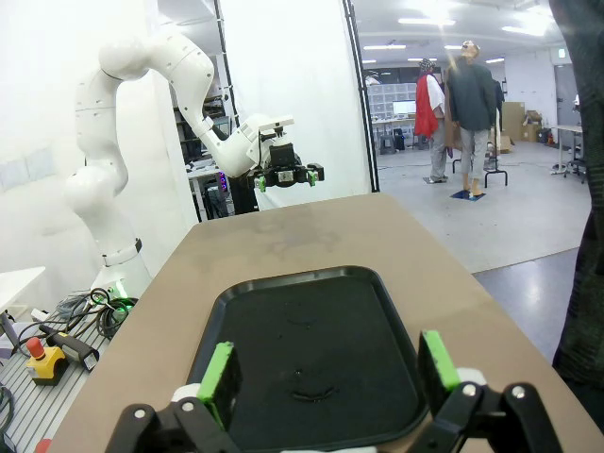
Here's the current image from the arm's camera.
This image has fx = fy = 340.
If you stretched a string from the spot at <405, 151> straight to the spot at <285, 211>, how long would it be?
About 566 cm.
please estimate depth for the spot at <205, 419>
About 9 cm.
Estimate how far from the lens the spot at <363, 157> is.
About 238 cm.
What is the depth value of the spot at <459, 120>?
About 335 cm.
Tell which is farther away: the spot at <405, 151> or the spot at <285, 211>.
The spot at <405, 151>.
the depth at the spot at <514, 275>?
About 197 cm.
